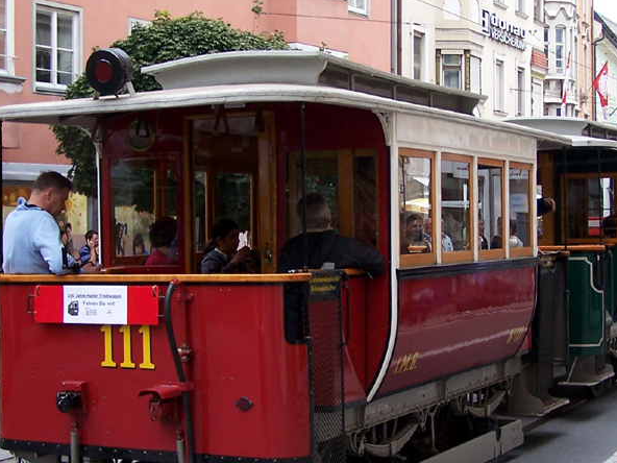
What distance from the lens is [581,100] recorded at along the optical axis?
52.5m

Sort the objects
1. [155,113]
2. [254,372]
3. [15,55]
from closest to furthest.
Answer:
[254,372]
[155,113]
[15,55]

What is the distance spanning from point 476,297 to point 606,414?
13.3 feet

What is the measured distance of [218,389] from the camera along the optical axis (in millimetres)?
5914

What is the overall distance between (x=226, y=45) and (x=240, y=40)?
41 centimetres

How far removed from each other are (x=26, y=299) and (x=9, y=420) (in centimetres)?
74

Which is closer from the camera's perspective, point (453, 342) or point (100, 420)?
point (100, 420)

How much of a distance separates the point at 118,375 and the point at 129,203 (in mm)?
1775

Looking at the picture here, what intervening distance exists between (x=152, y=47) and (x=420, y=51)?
17273mm

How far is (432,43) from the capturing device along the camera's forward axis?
1365 inches

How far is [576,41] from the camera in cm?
5095

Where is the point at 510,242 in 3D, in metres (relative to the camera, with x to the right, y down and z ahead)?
(1.59, 0.09, 8.67)

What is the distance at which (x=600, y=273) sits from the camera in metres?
10.8

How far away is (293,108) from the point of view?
6941 mm

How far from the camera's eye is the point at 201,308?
19.4ft

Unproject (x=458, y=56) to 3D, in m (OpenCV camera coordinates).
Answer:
(4.83, -5.65, 35.56)

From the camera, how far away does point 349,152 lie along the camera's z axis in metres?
6.92

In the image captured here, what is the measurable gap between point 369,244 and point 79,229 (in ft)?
50.1

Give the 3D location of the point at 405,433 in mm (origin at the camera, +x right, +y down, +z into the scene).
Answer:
(662, 1369, 7504)

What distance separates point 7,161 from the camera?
20728 mm

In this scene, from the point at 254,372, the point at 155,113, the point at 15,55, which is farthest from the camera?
the point at 15,55

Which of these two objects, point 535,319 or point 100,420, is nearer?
point 100,420
